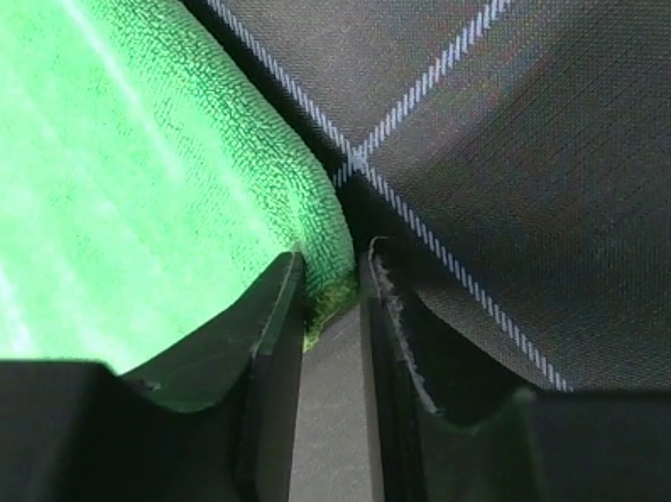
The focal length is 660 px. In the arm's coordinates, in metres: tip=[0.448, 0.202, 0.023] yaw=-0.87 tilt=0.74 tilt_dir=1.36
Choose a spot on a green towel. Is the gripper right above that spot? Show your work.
Green towel: at (44, 171)
Spot straight below the gripper: (329, 268)
Gap right in the picture ≈ -0.099 m
Gap up in the picture ≈ 0.007 m
Picture right, in the arm's axes = (cos(yaw), sin(yaw)) = (cos(-0.87), sin(-0.87)) = (0.645, -0.764)
Picture up, in the arm's axes = (-sin(yaw), cos(yaw)) = (0.764, 0.645)
Move = gap right × picture right + gap up × picture up = -0.099 × (0.645, -0.764) + 0.007 × (0.764, 0.645) = (-0.059, 0.080) m
New position = tip + move = (0.448, 0.202) + (-0.059, 0.080) = (0.389, 0.282) m
Length of the move = √((-0.059)² + 0.080²) = 0.099 m
Lined up (within 0.02 m)? 0.099 ≥ 0.02, so no
